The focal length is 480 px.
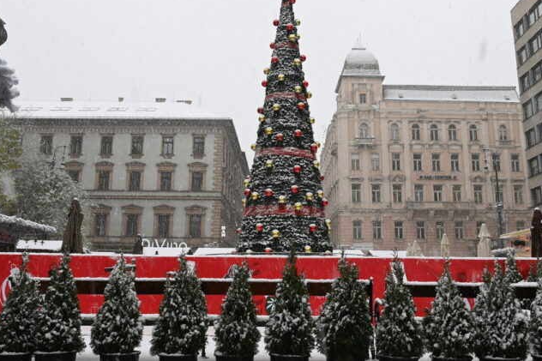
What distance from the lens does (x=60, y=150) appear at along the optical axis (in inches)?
1805

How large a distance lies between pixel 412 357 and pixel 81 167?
45.1 m

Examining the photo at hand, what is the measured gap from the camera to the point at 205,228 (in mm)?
43981

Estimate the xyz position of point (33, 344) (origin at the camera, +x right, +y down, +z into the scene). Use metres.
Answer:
(-2.67, 1.84, 5.47)

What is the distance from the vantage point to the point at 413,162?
180 feet

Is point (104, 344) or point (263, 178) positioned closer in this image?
point (104, 344)

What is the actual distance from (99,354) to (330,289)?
2.89 meters

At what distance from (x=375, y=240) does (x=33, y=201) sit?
111 ft

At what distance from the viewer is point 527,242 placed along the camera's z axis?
32939 millimetres

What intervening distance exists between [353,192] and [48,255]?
148 ft

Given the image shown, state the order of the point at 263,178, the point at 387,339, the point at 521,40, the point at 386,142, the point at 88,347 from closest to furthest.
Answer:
the point at 387,339
the point at 88,347
the point at 263,178
the point at 521,40
the point at 386,142

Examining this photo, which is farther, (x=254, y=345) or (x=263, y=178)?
(x=263, y=178)

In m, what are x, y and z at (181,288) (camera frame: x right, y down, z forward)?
(-1.06, 1.28, 5.71)

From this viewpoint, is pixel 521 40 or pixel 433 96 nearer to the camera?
pixel 521 40

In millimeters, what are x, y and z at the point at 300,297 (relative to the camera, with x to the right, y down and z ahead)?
(347, 1363, 5615)

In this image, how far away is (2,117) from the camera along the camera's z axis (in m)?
29.5

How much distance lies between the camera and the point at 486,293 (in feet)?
18.4

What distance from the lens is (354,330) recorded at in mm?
5285

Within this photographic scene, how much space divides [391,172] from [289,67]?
43513 mm

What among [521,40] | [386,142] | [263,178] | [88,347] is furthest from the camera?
[386,142]

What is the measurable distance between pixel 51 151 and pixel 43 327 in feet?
146

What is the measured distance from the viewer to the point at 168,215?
146 ft

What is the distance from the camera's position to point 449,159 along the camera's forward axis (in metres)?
54.9
